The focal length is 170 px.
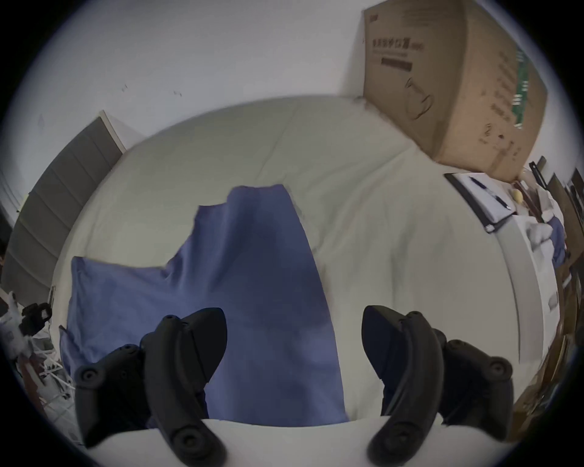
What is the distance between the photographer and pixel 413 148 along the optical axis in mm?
325

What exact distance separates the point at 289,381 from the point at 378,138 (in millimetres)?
484

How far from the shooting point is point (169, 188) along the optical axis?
313 millimetres

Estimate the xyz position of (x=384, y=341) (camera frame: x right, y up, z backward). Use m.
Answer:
(0.050, -0.058, -0.073)

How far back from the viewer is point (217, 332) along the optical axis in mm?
93

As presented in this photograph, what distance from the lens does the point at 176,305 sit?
0.568 ft

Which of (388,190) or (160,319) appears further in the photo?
(388,190)

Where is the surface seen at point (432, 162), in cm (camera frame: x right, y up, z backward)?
(33.6, 17.1, -29.9)

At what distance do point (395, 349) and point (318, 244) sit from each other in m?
0.152

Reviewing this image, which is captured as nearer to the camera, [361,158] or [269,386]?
[269,386]

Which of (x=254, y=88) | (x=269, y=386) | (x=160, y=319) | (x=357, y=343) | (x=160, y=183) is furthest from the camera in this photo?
(x=254, y=88)

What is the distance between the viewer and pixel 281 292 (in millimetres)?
173

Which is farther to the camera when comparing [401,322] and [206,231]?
[206,231]

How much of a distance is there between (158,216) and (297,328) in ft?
1.031

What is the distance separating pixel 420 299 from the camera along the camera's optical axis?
0.156 m

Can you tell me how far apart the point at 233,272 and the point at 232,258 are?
0.019 m

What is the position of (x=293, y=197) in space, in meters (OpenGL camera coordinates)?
(0.002, 0.055, -0.254)

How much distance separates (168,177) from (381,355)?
49.3cm

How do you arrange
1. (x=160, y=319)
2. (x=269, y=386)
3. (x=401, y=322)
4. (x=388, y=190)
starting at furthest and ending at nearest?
(x=388, y=190), (x=160, y=319), (x=269, y=386), (x=401, y=322)

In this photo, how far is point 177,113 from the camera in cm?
65.0

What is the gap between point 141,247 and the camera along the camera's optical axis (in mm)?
233

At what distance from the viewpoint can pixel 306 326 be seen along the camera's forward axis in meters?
0.151

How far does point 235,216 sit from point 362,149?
291 mm
